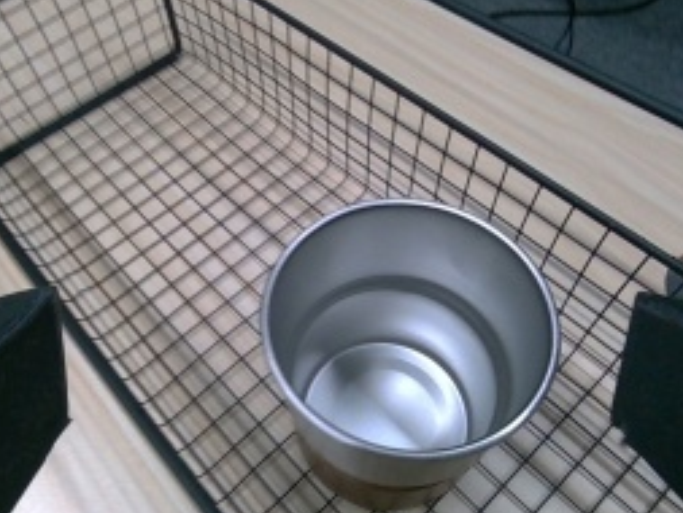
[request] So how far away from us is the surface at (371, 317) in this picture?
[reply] 22.3 cm.
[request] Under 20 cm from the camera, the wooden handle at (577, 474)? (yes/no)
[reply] I can't answer that: there isn't a wooden handle in the photo.
